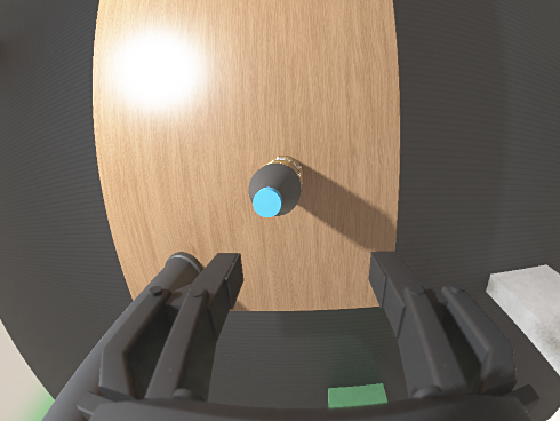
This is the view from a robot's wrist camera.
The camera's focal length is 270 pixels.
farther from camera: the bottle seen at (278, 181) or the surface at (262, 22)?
The surface at (262, 22).

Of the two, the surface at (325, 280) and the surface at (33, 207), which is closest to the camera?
The surface at (325, 280).

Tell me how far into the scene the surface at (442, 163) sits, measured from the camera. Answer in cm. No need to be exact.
115cm.

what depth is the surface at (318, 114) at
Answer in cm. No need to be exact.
44cm.

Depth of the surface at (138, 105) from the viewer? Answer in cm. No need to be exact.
47cm.

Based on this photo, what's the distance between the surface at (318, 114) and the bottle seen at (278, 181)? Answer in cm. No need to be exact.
20cm.

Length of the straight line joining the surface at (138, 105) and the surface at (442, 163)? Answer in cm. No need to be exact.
129cm.

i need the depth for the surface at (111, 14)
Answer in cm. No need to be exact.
41cm.

